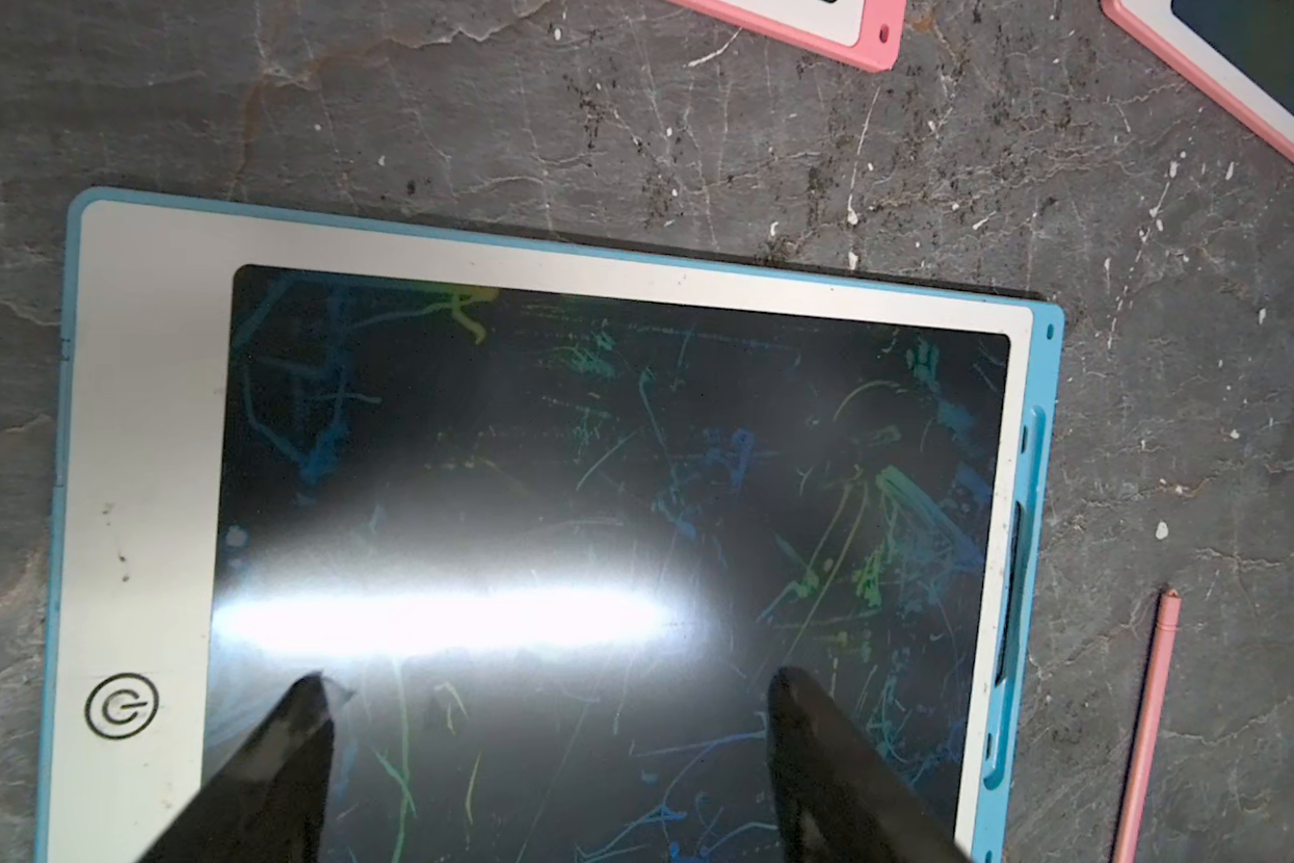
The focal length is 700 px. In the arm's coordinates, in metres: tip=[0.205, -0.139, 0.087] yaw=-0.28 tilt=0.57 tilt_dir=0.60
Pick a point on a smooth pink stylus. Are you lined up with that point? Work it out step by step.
Smooth pink stylus: pixel (1172, 600)
Spot straight below the gripper: (431, 554)
Error right in the image: about 0.286 m
Error up in the image: about -0.053 m
Image right, in the arm's axes = (cos(yaw), sin(yaw)) = (cos(-0.28), sin(-0.28)) = (0.961, -0.276)
Image up, in the arm's axes = (-sin(yaw), cos(yaw)) = (0.276, 0.961)
Move = error right * image right + error up * image up = 0.286 * (0.961, -0.276) + (-0.053) * (0.276, 0.961) = (0.260, -0.130) m
Goal = tip + move = (0.205, -0.139) + (0.260, -0.130) = (0.465, -0.269) m
Length of the move = sqrt(0.260^2 + (-0.130)^2) = 0.291 m
Lined up (within 0.02 m)? 0.291 >= 0.02, so no
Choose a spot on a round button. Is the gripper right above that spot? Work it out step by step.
Round button: pixel (120, 712)
Spot straight below the gripper: (431, 554)
Error right in the image: about -0.064 m
Error up in the image: about -0.023 m
Image right, in the arm's axes = (cos(yaw), sin(yaw)) = (cos(-0.28), sin(-0.28)) = (0.961, -0.276)
Image up, in the arm's axes = (-sin(yaw), cos(yaw)) = (0.276, 0.961)
Move = error right * image right + error up * image up = -0.064 * (0.961, -0.276) + (-0.023) * (0.276, 0.961) = (-0.068, -0.004) m
Goal = tip + move = (0.205, -0.139) + (-0.068, -0.004) = (0.137, -0.143) m
Length of the move = sqrt((-0.068)^2 + (-0.004)^2) = 0.068 m
Lined up (within 0.02 m)? 0.068 >= 0.02, so no
